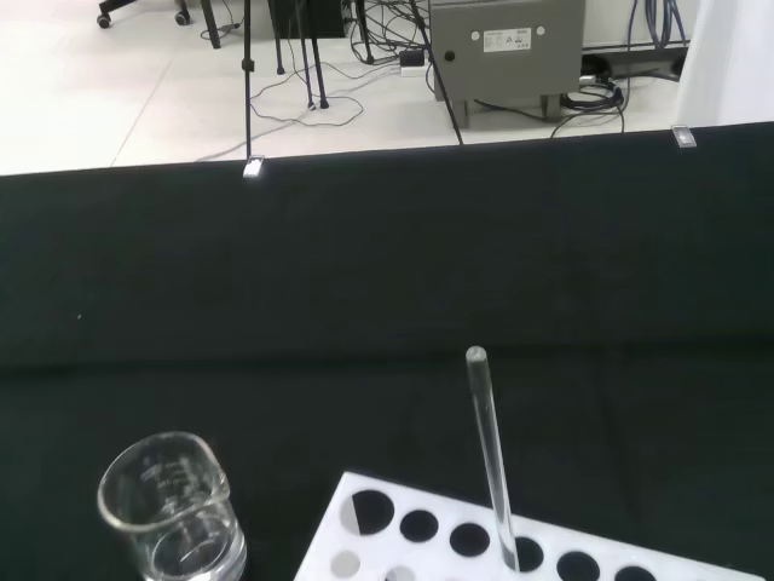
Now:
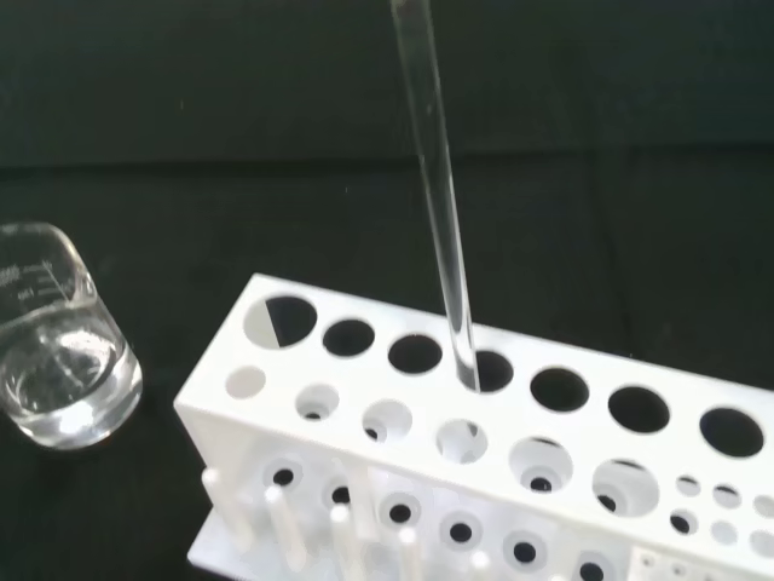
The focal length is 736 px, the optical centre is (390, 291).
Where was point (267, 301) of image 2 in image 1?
[354, 494]
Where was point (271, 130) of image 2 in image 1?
[335, 325]
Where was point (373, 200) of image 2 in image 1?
[421, 387]
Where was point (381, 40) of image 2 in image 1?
[420, 244]
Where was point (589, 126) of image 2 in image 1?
[593, 321]
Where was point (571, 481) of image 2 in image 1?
out of view
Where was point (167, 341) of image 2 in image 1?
[262, 514]
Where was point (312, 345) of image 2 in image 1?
[392, 533]
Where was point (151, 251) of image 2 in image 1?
[245, 434]
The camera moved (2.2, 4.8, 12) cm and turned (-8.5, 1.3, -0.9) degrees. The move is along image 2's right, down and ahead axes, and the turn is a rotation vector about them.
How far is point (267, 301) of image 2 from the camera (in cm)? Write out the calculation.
Same point in image 1: (354, 494)
Lens distortion: small
Corrected for the turn = (354, 494) rotated by (8.5, -1.3, 0.9) degrees = (336, 380)
Shift in y = 380 - 301 = 79 px
Pixels from centre = 380 - 291 = 89 px
Depth = (focal length * move down - pixels from centre * move ahead) / shift = (736 * 4.8 - 89 * 12) / 79 = (3532.8 - 1068) / 79 = 2464.8 / 79 = 31.2 cm
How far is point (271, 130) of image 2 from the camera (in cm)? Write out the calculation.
Same point in image 1: (335, 325)
Lens distortion: small
Corrected for the turn = (335, 325) rotated by (8.5, -1.3, 0.9) degrees = (318, 214)
Shift in y = 214 - 130 = 84 px
Pixels from centre = 214 - 291 = -77 px
Depth = (focal length * move down - pixels from centre * move ahead) / shift = (736 * 4.8 - (-77) * 12) / 84 = (3532.8 - (-924)) / 84 = 4456.8 / 84 = 53.1 cm
